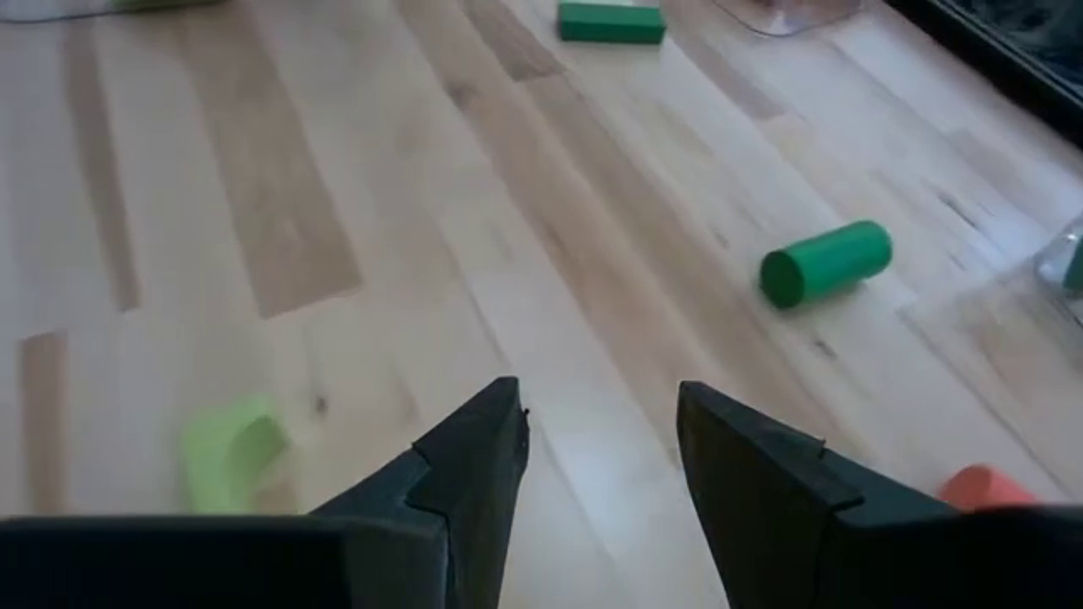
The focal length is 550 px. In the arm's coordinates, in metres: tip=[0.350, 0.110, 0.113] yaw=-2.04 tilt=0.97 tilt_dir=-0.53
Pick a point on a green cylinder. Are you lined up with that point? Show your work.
Green cylinder: pixel (836, 259)
Where the gripper would land, going straight down: (549, 534)
Gap right in the picture ≈ 0.136 m
Gap up in the picture ≈ 0.124 m
Picture right, in the arm's axes = (cos(yaw), sin(yaw)) = (cos(-2.04), sin(-2.04)) = (-0.452, -0.892)
Picture up, in the arm's axes = (-sin(yaw), cos(yaw)) = (0.892, -0.452)
Move = gap right × picture right + gap up × picture up = 0.136 × (-0.452, -0.892) + 0.124 × (0.892, -0.452) = (0.049, -0.177) m
New position = tip + move = (0.350, 0.110) + (0.049, -0.177) = (0.399, -0.067) m
Distance to move = √(0.049² + (-0.177)²) = 0.184 m
Lined up (within 0.02 m)? 0.184 ≥ 0.02, so no
